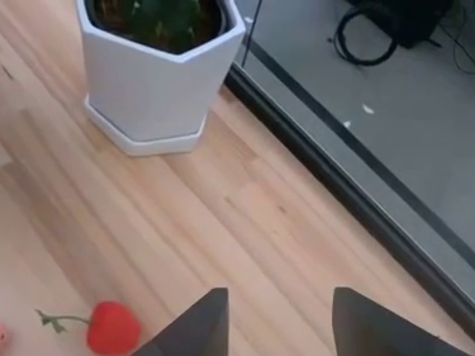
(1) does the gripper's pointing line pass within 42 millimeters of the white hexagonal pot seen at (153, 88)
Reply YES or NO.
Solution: NO.
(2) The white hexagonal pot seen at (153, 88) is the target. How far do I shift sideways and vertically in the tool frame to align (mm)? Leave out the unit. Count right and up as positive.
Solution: (-87, 47)
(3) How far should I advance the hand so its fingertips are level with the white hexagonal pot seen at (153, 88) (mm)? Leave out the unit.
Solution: 255
